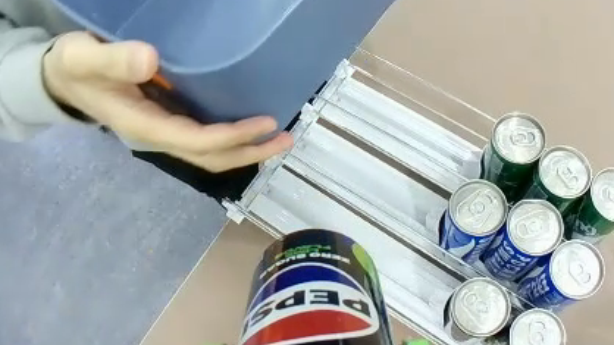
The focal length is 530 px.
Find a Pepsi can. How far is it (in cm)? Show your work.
Pixel: (472, 219)
Edge pixels: (448, 206), (496, 230)
Size in pixels = sqrt((496 - 448)**2 + (230 - 206)**2) = 54 px
Real size ~ 4.8 cm
Depth = focal length * real size / size in pixels = 530 * 4.8 / 54 = 47.1 cm
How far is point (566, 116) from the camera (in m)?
0.61
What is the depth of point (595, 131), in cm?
59.6
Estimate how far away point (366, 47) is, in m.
0.68
